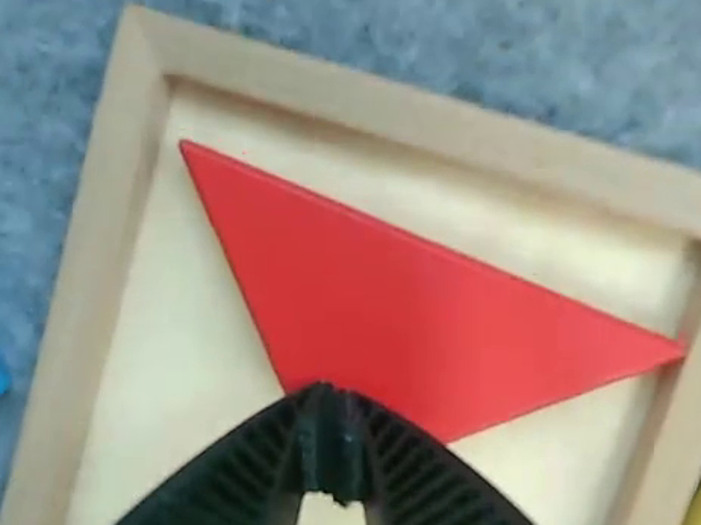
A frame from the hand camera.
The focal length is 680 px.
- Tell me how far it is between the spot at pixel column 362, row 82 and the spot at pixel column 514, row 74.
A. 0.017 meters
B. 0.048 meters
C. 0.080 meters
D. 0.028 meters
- D. 0.028 meters
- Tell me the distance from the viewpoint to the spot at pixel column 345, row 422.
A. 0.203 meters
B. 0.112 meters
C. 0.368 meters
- B. 0.112 meters
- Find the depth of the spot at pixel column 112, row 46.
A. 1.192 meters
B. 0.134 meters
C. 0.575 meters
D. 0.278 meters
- B. 0.134 meters
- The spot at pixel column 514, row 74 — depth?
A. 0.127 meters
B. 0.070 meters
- A. 0.127 meters
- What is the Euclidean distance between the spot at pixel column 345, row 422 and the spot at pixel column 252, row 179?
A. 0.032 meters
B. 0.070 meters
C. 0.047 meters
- C. 0.047 meters
